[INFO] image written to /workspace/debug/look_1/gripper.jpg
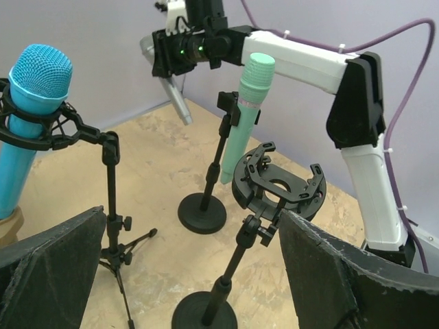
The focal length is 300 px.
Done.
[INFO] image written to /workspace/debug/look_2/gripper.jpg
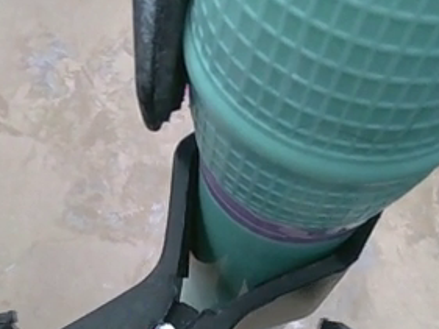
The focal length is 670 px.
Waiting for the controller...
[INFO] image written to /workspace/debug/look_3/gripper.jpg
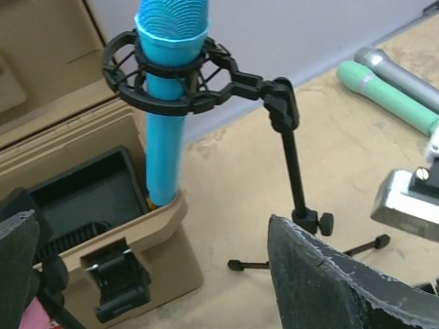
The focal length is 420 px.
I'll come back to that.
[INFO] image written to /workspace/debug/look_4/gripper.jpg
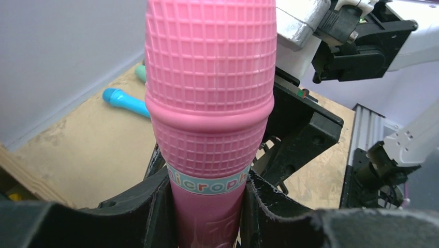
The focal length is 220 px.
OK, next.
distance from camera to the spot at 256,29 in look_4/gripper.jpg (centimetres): 6.1
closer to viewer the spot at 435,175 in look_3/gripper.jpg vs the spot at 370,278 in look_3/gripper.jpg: spot at 370,278 in look_3/gripper.jpg
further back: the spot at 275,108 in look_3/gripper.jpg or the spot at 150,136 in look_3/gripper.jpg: spot at 150,136 in look_3/gripper.jpg
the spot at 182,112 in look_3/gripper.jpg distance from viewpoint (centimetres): 28.8
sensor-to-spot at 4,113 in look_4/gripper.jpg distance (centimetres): 45.7
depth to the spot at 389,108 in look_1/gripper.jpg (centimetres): 70.9
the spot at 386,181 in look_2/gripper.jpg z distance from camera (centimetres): 8.5
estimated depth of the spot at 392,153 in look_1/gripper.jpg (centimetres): 74.8
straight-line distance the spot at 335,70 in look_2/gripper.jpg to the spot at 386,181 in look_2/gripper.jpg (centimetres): 2.0
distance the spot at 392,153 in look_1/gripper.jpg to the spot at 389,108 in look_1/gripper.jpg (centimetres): 11.7
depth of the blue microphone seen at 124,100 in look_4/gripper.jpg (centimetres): 57.2
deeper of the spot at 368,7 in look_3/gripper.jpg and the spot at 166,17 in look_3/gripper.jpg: spot at 368,7 in look_3/gripper.jpg
